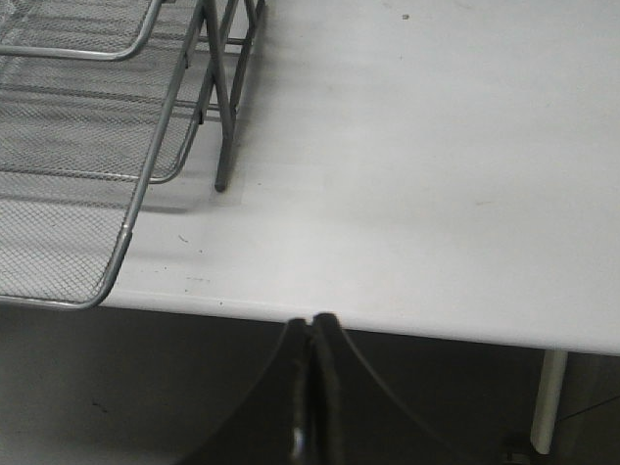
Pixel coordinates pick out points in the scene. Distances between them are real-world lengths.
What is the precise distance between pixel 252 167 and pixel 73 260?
0.178 m

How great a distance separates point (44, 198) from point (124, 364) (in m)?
0.587

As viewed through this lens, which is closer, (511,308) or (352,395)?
(352,395)

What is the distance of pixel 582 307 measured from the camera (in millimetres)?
395

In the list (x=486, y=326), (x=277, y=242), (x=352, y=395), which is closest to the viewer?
(x=352, y=395)

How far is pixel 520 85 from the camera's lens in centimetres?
52.1

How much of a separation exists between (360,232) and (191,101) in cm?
22.2

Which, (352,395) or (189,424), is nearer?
(352,395)

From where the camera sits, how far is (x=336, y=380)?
0.275 feet

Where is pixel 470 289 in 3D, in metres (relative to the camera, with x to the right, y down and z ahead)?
(0.133, 0.047, 0.403)

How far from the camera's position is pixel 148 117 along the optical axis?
487 millimetres

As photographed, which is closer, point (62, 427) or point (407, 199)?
point (407, 199)

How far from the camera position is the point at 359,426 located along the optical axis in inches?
2.76

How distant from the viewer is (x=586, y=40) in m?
0.557

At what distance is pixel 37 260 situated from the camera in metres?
0.417

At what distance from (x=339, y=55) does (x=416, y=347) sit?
1.914 ft

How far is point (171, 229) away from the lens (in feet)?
1.417

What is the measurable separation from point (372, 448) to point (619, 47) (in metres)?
0.644

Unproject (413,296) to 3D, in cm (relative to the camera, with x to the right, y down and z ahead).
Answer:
(8.6, 5.2, 40.0)

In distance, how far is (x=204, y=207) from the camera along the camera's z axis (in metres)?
0.444

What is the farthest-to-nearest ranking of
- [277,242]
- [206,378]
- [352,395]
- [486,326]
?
[206,378]
[277,242]
[486,326]
[352,395]

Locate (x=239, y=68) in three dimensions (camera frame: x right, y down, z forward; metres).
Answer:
(-0.075, -0.174, 0.508)

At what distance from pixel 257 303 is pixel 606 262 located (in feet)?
0.978
